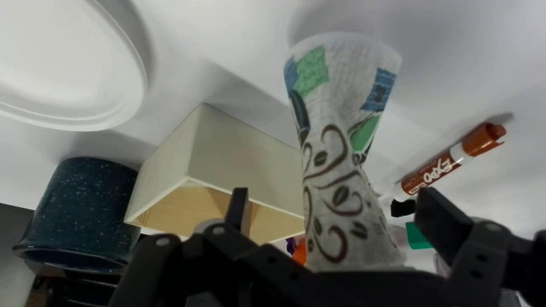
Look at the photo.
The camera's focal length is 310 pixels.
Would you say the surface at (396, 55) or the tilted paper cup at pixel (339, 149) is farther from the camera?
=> the surface at (396, 55)
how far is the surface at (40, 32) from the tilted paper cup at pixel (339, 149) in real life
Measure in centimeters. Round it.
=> 19 centimeters
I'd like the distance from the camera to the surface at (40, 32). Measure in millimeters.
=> 191 millimeters
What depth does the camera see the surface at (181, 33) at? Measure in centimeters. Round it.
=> 19 centimeters
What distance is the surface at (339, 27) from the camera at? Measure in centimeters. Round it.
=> 18 centimeters
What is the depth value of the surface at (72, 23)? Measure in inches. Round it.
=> 7 inches
